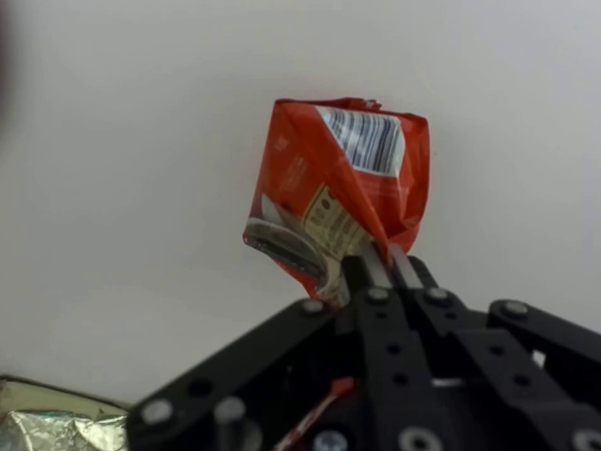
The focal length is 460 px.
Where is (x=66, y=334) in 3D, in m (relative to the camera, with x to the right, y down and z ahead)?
(-0.192, 0.089, 0.373)

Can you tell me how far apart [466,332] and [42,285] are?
0.332 meters

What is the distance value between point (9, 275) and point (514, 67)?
1.176 ft

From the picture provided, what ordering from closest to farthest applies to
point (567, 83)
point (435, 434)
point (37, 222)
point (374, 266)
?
point (435, 434) → point (374, 266) → point (567, 83) → point (37, 222)

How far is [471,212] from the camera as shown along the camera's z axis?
0.869 ft

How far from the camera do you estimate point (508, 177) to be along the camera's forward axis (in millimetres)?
250

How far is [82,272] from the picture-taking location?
0.330 m

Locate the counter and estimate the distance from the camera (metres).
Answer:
(129,156), 0.270 metres

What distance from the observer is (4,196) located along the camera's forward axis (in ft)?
0.976

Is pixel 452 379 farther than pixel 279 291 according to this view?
No

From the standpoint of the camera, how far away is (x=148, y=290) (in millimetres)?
333

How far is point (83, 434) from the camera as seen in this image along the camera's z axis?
39.9 cm

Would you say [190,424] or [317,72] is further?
[317,72]

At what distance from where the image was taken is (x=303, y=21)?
217 millimetres

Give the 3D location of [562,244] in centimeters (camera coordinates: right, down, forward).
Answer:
(15.3, 1.1, 27.1)

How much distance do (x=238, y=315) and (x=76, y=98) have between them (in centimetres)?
17.9

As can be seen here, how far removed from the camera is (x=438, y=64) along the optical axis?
0.725 feet

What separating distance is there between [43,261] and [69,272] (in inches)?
0.76
